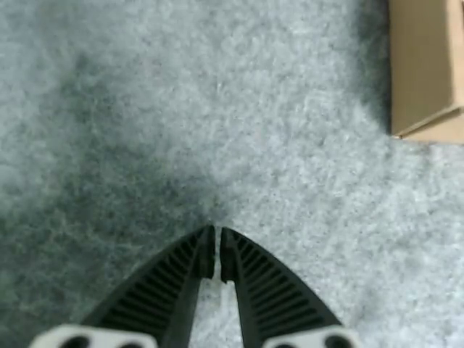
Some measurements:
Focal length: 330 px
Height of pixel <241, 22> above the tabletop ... 0 cm
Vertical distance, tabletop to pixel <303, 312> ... 5 cm
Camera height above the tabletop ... 13 cm
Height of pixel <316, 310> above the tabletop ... 5 cm
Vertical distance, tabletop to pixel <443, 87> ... 4 cm
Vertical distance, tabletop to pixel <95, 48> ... 0 cm
